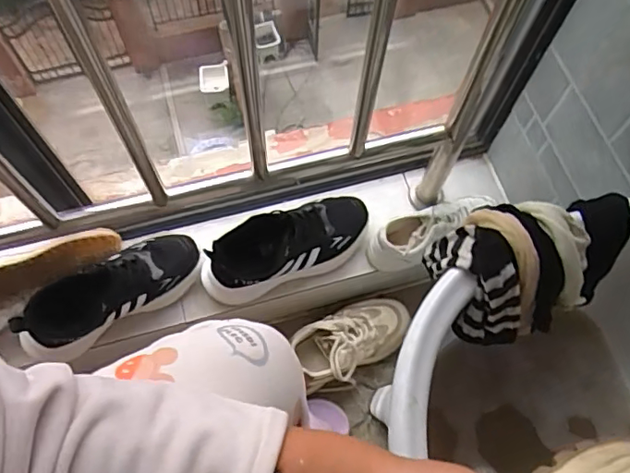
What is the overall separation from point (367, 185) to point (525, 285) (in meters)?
0.480

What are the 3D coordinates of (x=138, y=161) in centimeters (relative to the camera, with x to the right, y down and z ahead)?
(-21.2, -9.0, 65.2)

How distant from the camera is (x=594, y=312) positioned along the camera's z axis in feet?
2.171

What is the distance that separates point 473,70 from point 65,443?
1.855 ft

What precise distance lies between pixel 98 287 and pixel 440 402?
495 millimetres

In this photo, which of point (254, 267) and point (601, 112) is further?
point (254, 267)

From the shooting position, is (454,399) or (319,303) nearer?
(454,399)

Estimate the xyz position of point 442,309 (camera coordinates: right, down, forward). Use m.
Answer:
(0.119, 0.068, 0.507)

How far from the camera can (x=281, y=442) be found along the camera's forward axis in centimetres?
34.7

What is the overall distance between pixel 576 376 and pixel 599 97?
0.346 meters

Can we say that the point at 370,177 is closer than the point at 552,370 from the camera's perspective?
No

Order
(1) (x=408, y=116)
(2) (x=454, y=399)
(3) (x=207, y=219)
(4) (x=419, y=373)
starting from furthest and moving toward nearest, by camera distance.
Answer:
(1) (x=408, y=116), (3) (x=207, y=219), (2) (x=454, y=399), (4) (x=419, y=373)

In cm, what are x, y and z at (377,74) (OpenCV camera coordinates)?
(6.8, -17.7, 59.2)

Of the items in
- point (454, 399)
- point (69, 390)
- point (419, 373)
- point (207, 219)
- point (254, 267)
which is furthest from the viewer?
point (207, 219)

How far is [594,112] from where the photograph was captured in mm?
673

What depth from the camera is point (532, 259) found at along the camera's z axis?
0.511 meters

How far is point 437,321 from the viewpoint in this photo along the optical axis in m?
0.504

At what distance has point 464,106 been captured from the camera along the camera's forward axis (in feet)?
2.303

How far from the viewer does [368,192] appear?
969 millimetres

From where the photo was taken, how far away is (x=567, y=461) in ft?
1.172

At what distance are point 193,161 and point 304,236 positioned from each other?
0.926 feet

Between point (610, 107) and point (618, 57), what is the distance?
0.059 meters

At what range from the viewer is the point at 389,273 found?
91.8 cm
